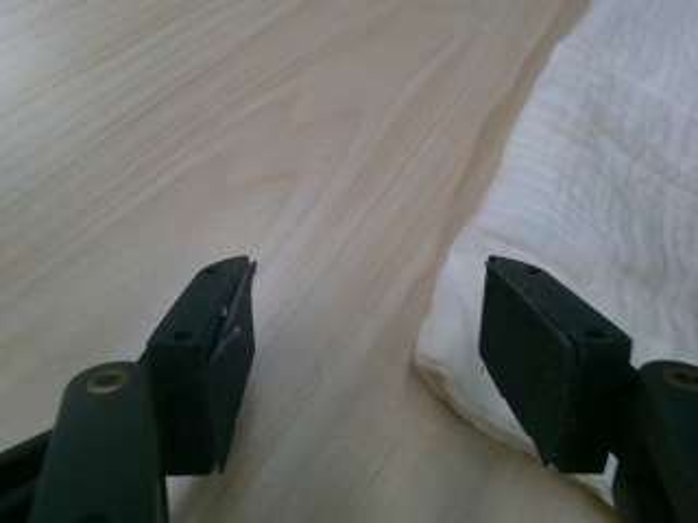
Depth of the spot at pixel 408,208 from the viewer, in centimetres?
Estimated at 16.1 cm.
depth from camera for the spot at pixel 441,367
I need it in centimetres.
I'd estimate 12.9 cm.
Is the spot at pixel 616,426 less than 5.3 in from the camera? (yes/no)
Yes
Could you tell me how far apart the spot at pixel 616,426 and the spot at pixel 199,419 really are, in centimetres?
About 6.2 cm, straight-line.
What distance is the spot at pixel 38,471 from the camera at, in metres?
The camera is 0.061 m from the spot at pixel 38,471.
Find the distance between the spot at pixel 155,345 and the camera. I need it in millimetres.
That's 66 mm.
